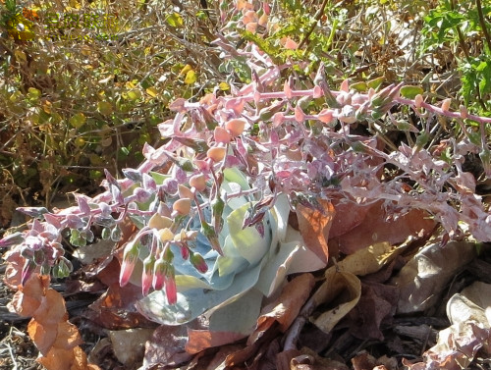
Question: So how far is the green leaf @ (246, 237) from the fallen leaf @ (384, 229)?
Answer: 0.2 m.

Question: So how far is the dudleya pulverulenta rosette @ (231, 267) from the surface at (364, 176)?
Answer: 0.2 m.

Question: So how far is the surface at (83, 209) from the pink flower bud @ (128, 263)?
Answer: 0.1 m.

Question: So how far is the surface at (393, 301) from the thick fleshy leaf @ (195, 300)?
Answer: 0.2 m.

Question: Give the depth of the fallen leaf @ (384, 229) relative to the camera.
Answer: 1.3 m.

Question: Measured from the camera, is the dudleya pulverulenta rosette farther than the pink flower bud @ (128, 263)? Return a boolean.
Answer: True

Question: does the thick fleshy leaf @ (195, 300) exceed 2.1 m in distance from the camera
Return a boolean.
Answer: False

